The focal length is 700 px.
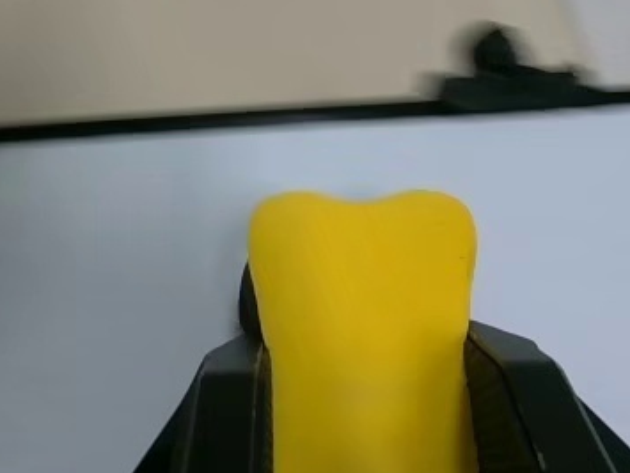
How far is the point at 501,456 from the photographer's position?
7.6 centimetres

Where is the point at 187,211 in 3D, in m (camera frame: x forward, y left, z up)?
(0.117, 0.021, 0.004)

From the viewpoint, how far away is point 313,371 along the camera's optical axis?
91mm

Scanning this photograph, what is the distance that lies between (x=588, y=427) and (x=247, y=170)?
2.79 inches

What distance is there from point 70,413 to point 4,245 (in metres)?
0.030

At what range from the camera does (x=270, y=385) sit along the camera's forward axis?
0.284ft

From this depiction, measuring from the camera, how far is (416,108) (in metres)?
0.134

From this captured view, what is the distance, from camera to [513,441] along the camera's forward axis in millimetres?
72

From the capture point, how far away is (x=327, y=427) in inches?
3.41

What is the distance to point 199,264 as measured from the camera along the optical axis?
4.51 inches

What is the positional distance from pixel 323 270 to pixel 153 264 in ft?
0.102

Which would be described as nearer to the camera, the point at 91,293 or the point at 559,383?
the point at 559,383

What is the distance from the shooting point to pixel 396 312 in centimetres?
9.7

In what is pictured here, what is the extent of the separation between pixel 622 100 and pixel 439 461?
8.4 cm

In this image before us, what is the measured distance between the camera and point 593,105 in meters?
0.134

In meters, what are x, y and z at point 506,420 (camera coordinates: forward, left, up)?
(0.074, -0.021, -0.020)

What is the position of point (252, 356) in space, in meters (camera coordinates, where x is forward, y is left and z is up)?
(0.087, 0.008, -0.015)

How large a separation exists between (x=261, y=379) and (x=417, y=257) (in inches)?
1.27

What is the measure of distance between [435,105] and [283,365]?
66 millimetres

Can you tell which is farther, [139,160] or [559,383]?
[139,160]
